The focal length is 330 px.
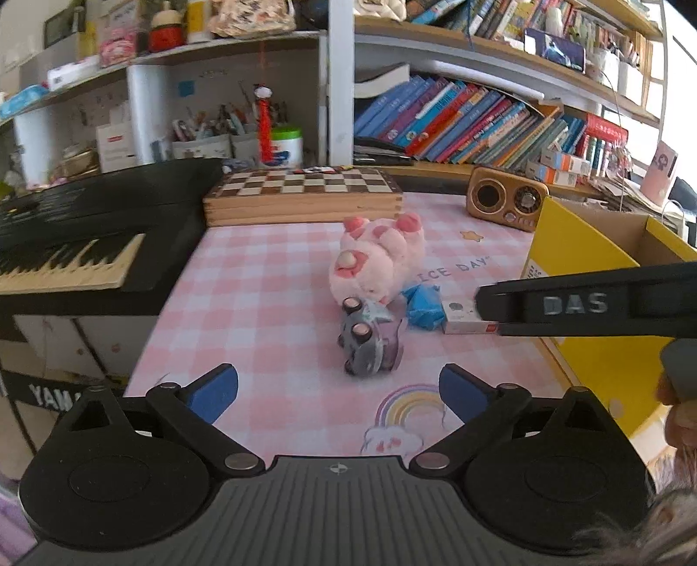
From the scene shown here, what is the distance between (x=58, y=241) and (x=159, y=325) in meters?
0.333

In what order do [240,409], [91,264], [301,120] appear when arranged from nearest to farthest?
1. [240,409]
2. [91,264]
3. [301,120]

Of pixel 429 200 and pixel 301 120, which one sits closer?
pixel 429 200

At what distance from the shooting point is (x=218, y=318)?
0.961 ft

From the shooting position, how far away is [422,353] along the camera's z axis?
0.263m

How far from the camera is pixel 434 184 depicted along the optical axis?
61.6 cm

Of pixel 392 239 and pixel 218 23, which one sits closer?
pixel 392 239

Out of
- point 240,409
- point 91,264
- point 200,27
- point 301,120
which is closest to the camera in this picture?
point 240,409

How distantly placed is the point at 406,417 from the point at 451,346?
0.086m

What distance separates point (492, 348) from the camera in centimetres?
26.5

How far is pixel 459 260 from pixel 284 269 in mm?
215

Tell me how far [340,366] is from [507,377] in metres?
0.141

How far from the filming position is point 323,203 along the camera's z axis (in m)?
0.447

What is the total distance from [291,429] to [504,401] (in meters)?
0.159

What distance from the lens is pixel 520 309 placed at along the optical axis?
108 mm

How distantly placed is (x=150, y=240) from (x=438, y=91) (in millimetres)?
600

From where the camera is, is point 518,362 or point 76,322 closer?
point 518,362

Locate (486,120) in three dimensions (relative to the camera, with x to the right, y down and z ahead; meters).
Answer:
(0.331, -0.375, 0.595)

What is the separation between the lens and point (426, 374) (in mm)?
244

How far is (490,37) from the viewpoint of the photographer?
481 millimetres

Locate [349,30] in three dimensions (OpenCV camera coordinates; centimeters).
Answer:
(2.2, -43.1, 41.5)

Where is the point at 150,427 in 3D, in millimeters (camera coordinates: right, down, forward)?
(-55, 40, 78)

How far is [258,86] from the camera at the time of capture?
0.656 m
